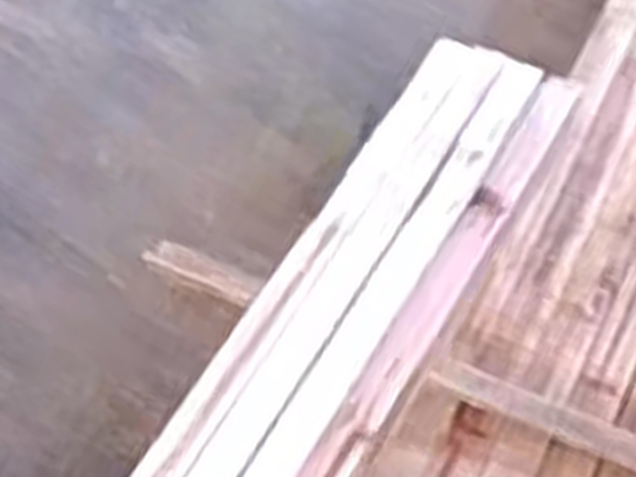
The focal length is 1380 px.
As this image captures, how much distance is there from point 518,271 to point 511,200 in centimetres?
56.4

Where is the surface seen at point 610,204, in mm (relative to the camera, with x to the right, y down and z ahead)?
(266, -31, 1259)

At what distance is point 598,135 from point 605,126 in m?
0.014

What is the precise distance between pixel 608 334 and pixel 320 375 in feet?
2.083

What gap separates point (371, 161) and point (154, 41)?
127.3cm

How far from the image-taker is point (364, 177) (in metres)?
0.652

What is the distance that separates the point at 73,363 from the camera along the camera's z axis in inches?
62.05

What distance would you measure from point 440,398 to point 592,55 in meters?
0.424

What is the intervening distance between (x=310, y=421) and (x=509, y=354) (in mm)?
605

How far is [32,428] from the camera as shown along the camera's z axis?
155.1 centimetres

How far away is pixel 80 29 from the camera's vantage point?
190.4cm

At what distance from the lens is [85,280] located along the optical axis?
160.8 centimetres

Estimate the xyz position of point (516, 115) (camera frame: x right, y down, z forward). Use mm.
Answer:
(97, -60, 676)

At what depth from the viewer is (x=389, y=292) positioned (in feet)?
2.014

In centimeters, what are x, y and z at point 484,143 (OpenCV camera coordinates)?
(8.0, -4.5, 66.3)

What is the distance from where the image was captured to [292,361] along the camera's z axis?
591 mm

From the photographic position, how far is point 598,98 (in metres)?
1.333

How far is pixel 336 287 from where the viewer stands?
61.4 centimetres
